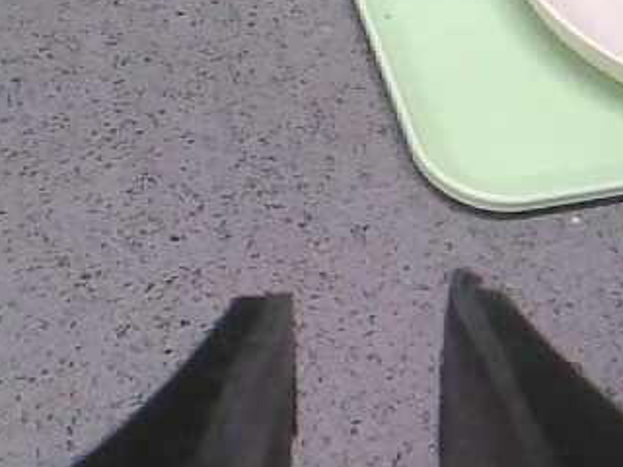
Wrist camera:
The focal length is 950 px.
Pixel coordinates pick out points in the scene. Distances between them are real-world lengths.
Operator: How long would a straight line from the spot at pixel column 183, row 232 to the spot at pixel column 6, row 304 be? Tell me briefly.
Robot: roughly 0.061 m
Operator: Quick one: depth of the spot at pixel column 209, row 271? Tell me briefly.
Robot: 0.330 m, roughly.
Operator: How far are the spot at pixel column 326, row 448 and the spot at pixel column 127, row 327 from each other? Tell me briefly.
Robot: Looks like 0.075 m.
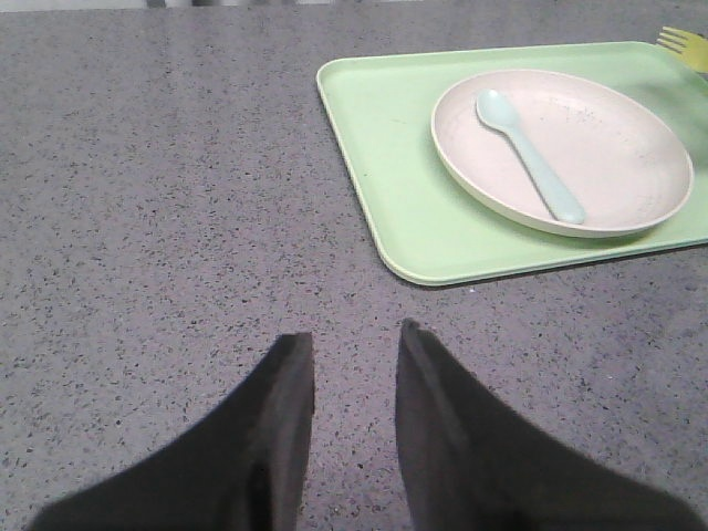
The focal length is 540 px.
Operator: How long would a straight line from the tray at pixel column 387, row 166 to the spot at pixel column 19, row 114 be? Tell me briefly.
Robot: roughly 0.297 m
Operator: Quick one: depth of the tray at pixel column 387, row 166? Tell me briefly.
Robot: 0.425 m, roughly.
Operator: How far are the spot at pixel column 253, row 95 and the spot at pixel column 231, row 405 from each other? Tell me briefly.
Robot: Looks like 0.429 m.
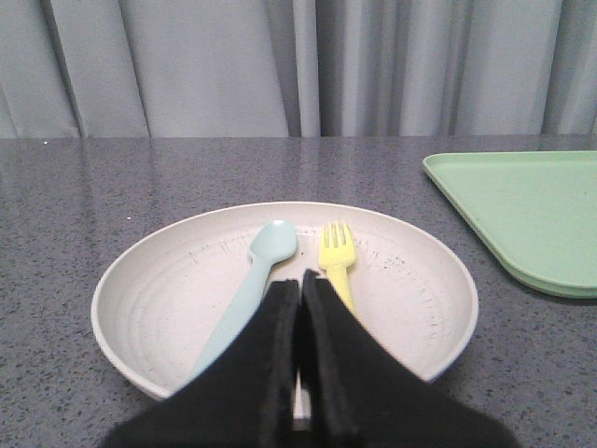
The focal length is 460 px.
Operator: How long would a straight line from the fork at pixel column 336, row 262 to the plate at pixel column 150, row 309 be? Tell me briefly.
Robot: roughly 0.116 m
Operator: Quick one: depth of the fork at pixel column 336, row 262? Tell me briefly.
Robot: 0.297 m, roughly.
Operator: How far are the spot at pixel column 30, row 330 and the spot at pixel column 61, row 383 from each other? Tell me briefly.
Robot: Looks like 0.053 m.
